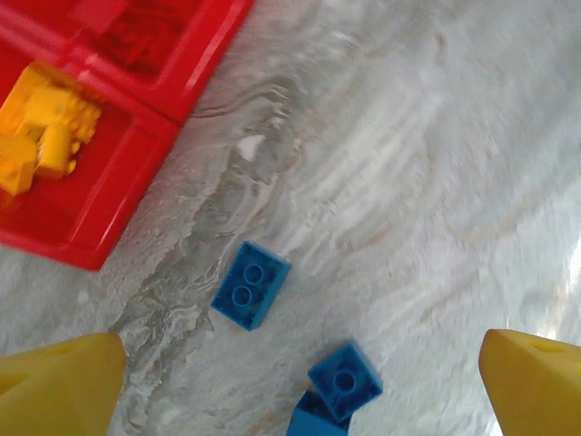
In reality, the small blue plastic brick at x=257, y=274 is 35 mm wide.
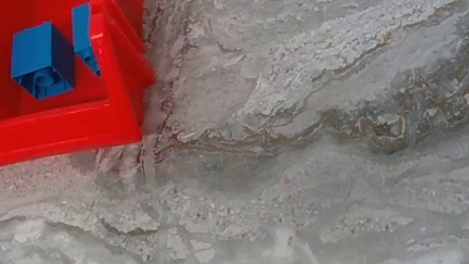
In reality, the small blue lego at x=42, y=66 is 42 mm wide.
